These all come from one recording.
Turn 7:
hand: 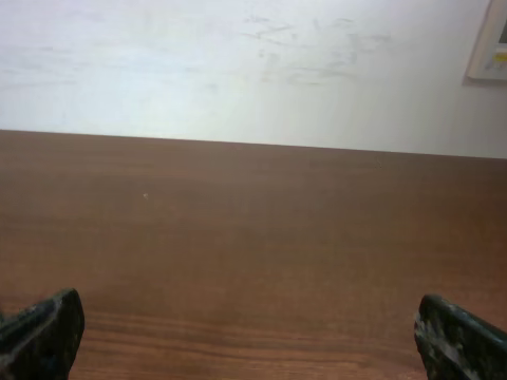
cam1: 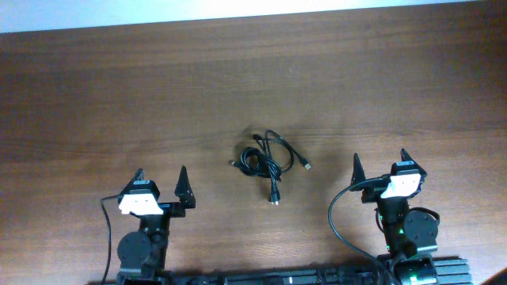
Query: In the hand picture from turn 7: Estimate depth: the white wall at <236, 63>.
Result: Looks like 55.7 centimeters.
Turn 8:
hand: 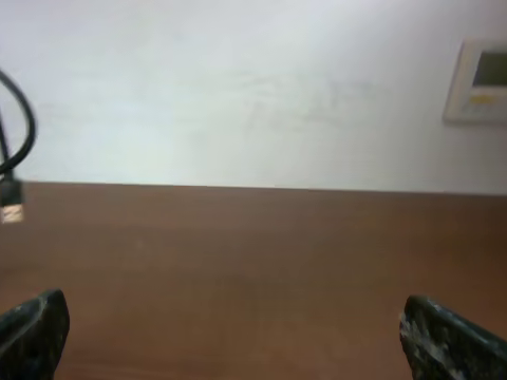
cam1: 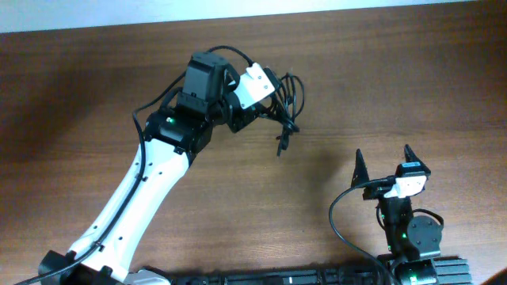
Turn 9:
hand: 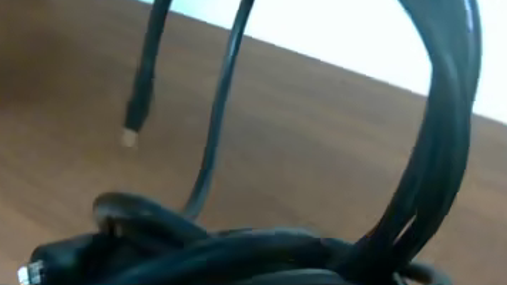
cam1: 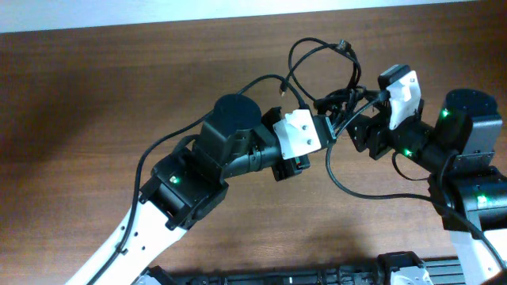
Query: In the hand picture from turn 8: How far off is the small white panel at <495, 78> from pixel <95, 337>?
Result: Around 66.3 centimeters.
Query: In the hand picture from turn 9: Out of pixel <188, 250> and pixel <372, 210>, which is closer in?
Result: That would be pixel <188, 250>.
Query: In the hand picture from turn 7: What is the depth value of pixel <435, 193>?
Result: That's 50.2 centimeters.
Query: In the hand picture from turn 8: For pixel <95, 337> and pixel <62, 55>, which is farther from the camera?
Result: That's pixel <62, 55>.
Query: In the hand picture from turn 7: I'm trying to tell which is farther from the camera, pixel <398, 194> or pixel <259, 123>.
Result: Pixel <259, 123> is further away.
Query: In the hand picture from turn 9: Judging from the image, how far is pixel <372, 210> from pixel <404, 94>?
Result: roughly 20.3 centimeters
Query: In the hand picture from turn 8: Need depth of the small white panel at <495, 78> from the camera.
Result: Estimated at 55.6 centimeters.
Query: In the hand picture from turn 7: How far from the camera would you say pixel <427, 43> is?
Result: I'd say 53.3 centimeters.
